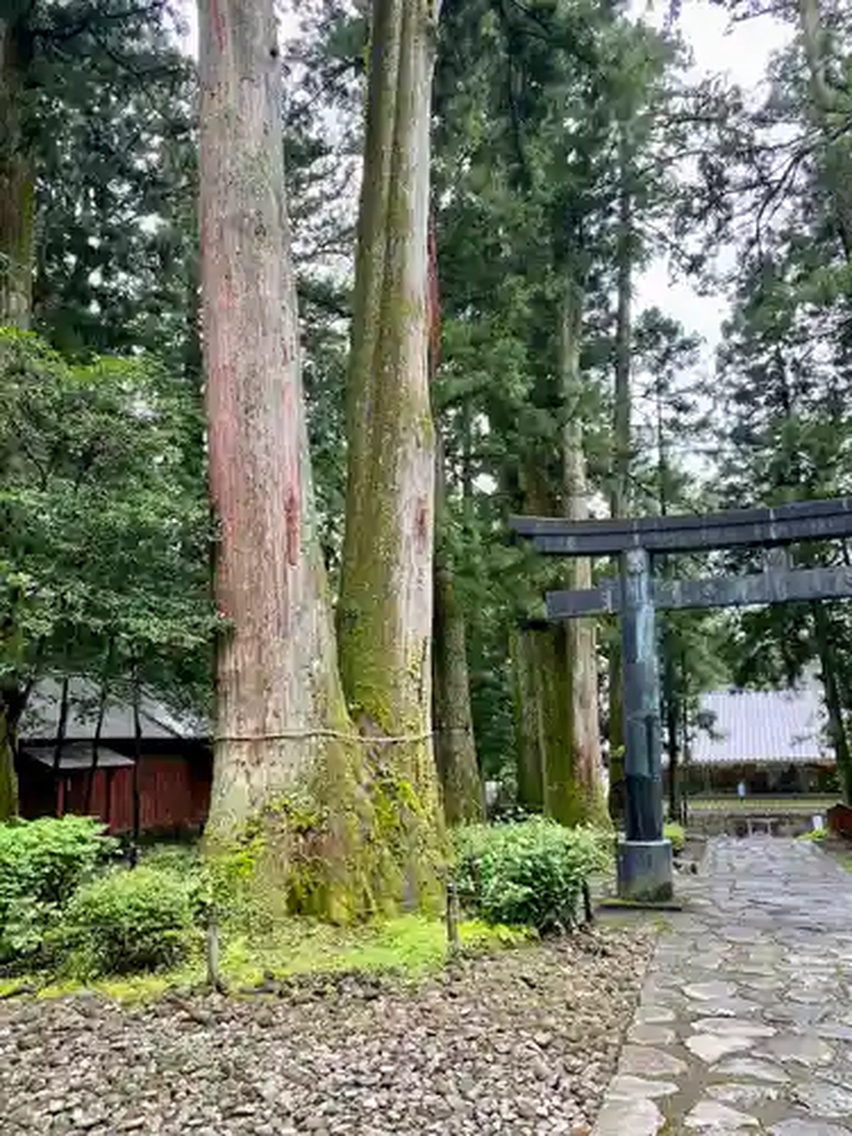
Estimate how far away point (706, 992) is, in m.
4.828
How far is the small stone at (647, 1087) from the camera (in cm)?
336.7
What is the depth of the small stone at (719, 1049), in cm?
389.1
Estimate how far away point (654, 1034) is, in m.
4.031
